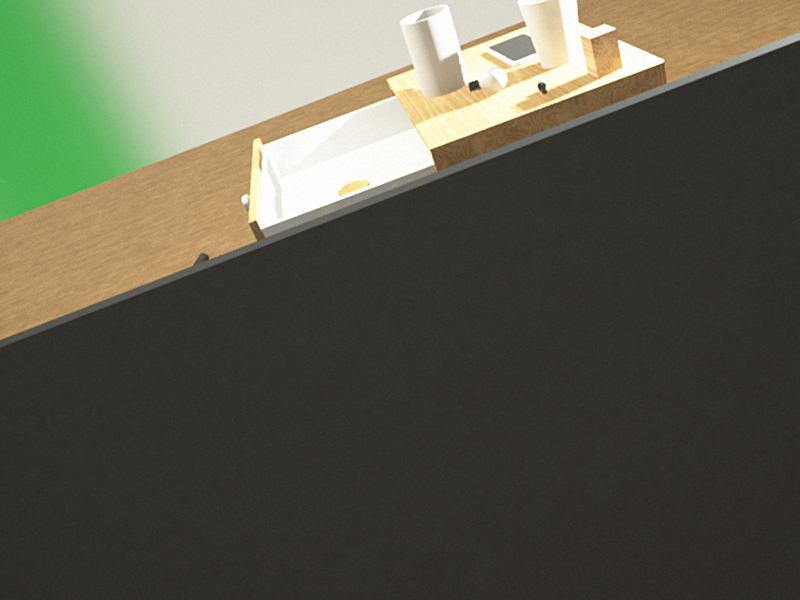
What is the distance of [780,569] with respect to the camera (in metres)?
1.19

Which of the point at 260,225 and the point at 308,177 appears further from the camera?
the point at 308,177

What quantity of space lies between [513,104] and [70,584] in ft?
2.75

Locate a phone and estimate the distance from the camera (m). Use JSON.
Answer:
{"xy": [515, 50], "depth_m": 1.244}

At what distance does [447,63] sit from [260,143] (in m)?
0.38

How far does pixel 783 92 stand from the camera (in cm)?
83.4

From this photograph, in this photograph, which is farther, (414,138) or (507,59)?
(414,138)

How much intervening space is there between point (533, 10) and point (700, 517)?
751 millimetres

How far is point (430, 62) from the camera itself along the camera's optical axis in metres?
1.17

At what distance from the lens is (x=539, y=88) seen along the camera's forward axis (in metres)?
1.06

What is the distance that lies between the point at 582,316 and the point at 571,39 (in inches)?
17.12

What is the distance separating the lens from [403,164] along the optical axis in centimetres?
126.6

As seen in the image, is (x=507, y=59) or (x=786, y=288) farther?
(x=507, y=59)

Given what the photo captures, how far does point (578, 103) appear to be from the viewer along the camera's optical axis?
39.94 inches

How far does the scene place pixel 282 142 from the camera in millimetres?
1380

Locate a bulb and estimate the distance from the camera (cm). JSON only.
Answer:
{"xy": [489, 80], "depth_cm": 110.4}

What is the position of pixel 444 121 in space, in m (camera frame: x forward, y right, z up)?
(1.089, 0.062, 0.249)

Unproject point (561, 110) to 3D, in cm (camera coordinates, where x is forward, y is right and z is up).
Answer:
(101.6, 21.0, 24.6)

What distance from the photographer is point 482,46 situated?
4.473 feet
